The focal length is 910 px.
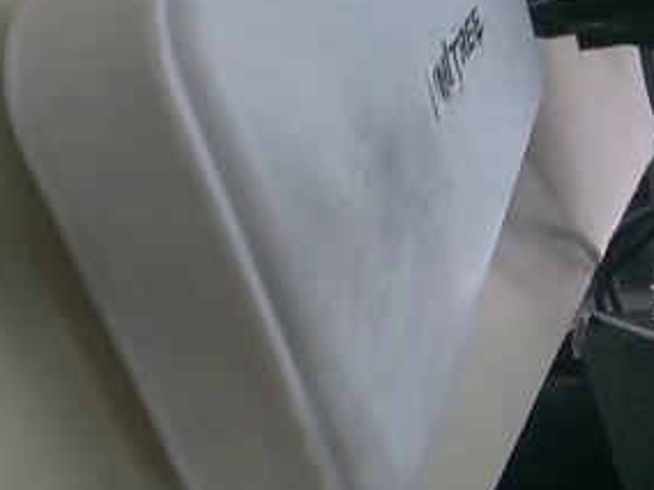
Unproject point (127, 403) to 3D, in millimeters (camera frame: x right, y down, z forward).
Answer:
(-27, 22, 120)

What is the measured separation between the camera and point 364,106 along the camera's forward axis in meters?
0.129

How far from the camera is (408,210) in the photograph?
0.138 m

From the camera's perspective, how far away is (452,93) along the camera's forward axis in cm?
17.3

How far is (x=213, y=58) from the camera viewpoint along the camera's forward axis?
93 millimetres

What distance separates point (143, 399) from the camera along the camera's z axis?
115 millimetres

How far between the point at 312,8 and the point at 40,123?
0.130 feet

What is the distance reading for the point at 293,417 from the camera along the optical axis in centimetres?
10.3

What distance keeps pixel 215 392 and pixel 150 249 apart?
0.75 inches

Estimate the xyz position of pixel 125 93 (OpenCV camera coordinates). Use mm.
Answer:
(-21, -16, 91)

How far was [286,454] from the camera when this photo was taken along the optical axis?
0.105 meters

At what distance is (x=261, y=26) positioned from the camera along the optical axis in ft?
0.339

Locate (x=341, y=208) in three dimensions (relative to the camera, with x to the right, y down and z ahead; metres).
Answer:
(0.002, -0.004, 0.114)

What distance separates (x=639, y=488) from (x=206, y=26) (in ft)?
0.209

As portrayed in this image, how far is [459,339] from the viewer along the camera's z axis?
0.150m

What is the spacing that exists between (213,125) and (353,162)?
3.1 centimetres

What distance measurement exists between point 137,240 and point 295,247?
17 mm

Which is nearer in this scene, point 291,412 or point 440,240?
point 291,412

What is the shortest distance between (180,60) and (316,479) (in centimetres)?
5.0

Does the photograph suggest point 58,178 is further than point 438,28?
No
